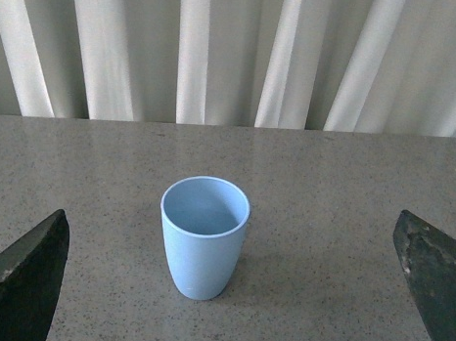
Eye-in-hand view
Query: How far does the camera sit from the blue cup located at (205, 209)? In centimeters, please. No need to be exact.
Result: 39 centimeters
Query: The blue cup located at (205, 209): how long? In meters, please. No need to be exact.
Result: 0.12 meters
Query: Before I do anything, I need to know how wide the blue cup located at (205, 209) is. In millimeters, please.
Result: 69 millimeters
